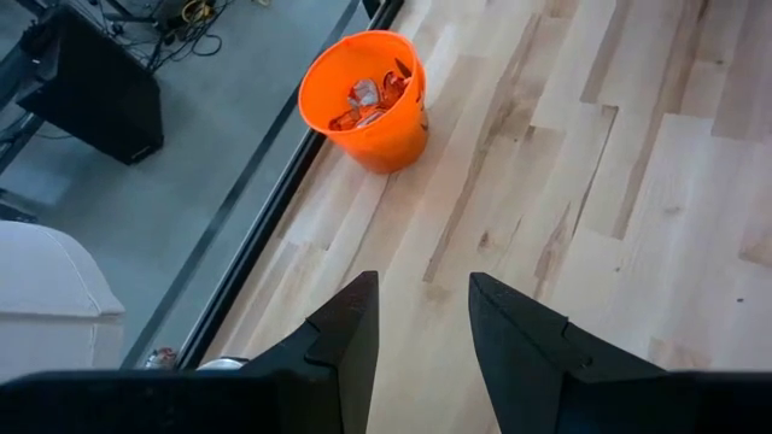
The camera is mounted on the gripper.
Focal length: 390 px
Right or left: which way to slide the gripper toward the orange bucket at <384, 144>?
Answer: Confirmed: left.
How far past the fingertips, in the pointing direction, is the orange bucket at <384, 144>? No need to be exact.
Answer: Close to 14 in.
